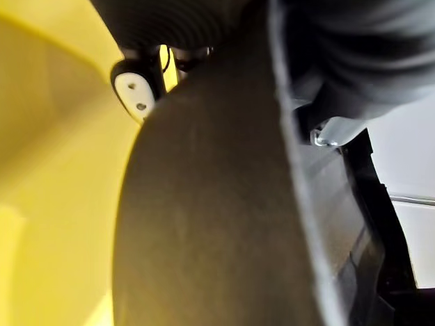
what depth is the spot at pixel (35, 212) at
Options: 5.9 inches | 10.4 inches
5.9 inches
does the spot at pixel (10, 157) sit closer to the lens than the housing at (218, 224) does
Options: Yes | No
No
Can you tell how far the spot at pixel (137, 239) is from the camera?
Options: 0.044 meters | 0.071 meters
0.071 meters
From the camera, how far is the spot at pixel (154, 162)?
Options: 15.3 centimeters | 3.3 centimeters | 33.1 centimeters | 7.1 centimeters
7.1 centimeters
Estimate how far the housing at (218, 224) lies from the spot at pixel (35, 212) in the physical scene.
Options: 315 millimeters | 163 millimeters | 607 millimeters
163 millimeters
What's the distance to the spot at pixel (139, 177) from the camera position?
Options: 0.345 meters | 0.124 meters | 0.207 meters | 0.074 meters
0.074 meters
